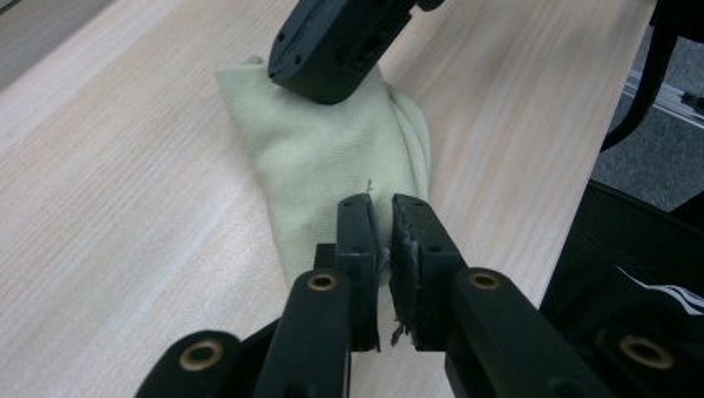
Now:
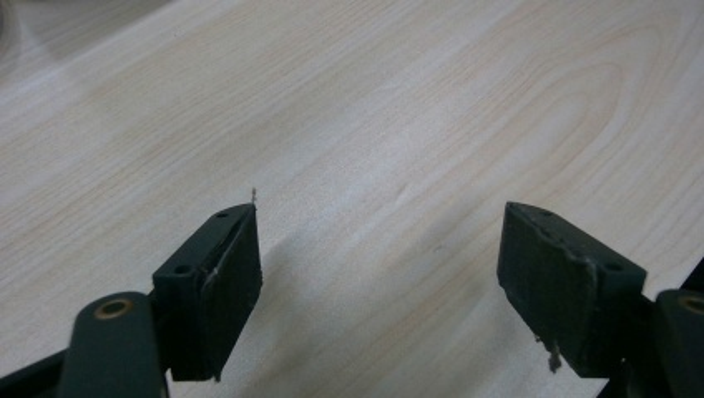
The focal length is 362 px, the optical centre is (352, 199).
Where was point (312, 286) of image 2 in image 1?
out of view
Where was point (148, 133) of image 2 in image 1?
out of view
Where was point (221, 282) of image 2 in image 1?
on the gripper
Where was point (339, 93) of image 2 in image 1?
out of view
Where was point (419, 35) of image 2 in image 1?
[98, 292]
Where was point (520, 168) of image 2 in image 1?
out of view
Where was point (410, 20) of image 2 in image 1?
[87, 270]
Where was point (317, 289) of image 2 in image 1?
out of view
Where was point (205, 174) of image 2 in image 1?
out of view
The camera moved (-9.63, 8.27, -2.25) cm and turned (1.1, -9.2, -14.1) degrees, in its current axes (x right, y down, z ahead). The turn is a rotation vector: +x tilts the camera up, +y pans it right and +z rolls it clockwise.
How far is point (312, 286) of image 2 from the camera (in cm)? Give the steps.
Match in image 1: out of view, so can't triangulate
Depth by eye ≈ 11.1 cm
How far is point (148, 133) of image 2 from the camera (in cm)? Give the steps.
Match in image 1: out of view, so can't triangulate
Depth by eye ≈ 13.1 cm
